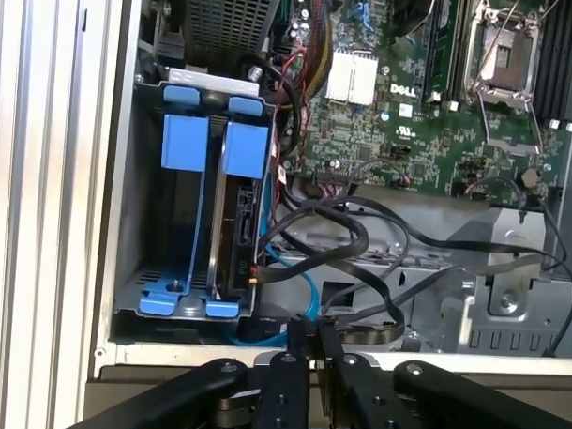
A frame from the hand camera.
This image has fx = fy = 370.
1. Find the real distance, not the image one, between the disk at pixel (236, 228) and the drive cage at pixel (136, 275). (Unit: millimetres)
93
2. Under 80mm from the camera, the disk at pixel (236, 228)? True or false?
False
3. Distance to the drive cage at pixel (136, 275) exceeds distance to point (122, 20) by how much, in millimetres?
78
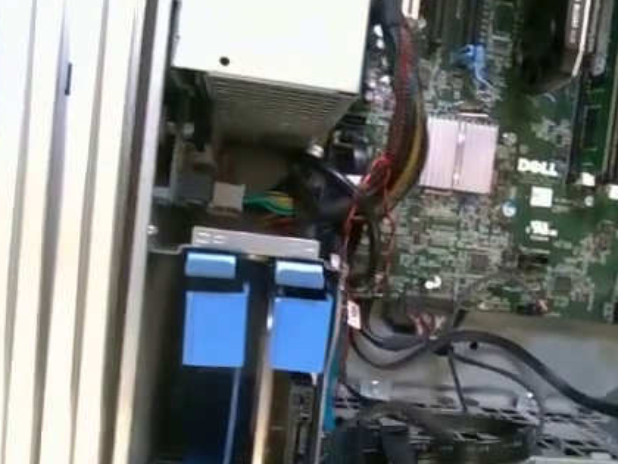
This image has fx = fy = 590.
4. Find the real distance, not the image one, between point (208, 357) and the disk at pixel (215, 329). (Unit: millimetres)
10
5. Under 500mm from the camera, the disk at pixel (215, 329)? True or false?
True
